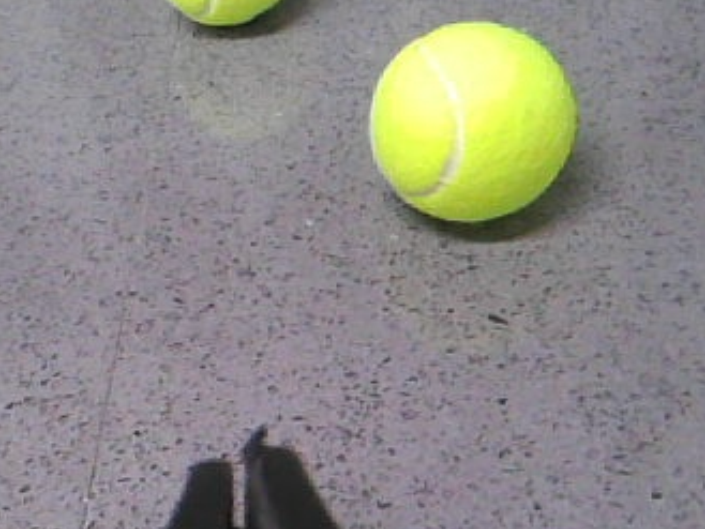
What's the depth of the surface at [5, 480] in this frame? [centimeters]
It's 30.2 cm away.
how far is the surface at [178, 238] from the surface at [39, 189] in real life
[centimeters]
Straight line: 7.1 cm.
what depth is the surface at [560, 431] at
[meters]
Estimated at 0.306 m.
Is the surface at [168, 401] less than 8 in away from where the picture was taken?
No
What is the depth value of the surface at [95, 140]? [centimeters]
It's 43.2 cm away.
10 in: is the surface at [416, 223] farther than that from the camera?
Yes
